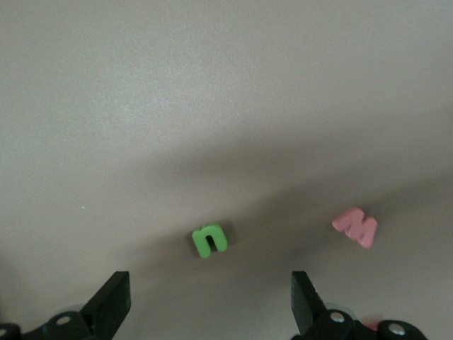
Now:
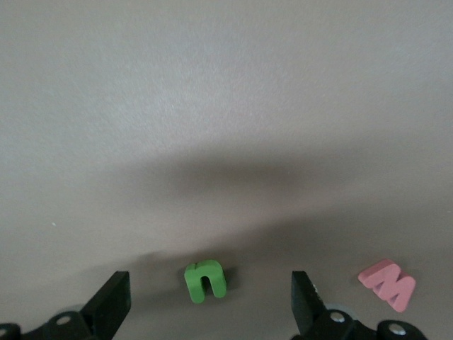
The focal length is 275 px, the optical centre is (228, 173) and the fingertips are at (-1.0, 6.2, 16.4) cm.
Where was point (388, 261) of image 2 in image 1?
[354, 207]
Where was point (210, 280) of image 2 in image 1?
[213, 238]
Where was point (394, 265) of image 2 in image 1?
[359, 210]
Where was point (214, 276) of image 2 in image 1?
[216, 235]
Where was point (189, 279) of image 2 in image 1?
[196, 238]
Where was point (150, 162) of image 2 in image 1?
[154, 149]
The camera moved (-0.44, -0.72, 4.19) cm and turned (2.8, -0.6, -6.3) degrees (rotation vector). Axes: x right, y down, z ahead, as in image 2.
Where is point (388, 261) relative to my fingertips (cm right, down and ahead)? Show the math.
Same point in image 1: (354, 207)
Lens distortion: small
With the camera's turn undone = (354, 207) rotated by (-2.8, 0.6, 6.3) degrees = (353, 235)
Parallax in x = 353 - 388 = -35 px
Pixels from centre = 353 - 228 = 125 px
Depth = (focal length * move right - pixels from centre * move ahead) / parallax = (275 * (-0.44) - 125 * 4.19) / (-35) = (-121 - 523.75) / (-35) = -644.75 / (-35) = 18.4 cm
Right of the camera = (x - centre x) * depth / focal length = (388 - 228) * 18.4 / 275 = 10.7 cm
Down from the camera = (y - centre y) * depth / focal length = (261 - 173) * 18.4 / 275 = 5.9 cm
Offset = (right, down, depth) - fingertips = (10.7, 5.9, 18.4) - (-1.0, 6.2, 16.4) = (11.7, -0.3, 2.0) cm
Would the fingertips close on that exact spot? no
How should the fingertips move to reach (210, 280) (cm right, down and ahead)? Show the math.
Same point in image 1: (213, 238)
Lens distortion: small
With the camera's turn undone = (213, 238) rotated by (-2.8, 0.6, 6.3) degrees = (208, 250)
Parallax in y = 250 - 280 = -30 px
Pixels from centre = 250 - 173 = 77 px
Depth = (focal length * move down - pixels from centre * move ahead) / parallax = (275 * (-0.72) - 77 * 4.19) / (-30) = (-198 - 322.63) / (-30) = -520.63 / (-30) = 17.4 cm
Right of the camera = (x - centre x) * depth / focal length = (210 - 228) * 17.4 / 275 = -1.1 cm
Down from the camera = (y - centre y) * depth / focal length = (280 - 173) * 17.4 / 275 = 6.8 cm
Offset = (right, down, depth) - fingertips = (-1.1, 6.8, 17.4) - (-1.0, 6.2, 16.4) = (-0.1, 0.6, 1.0) cm
Would the fingertips close on that exact spot? maybe
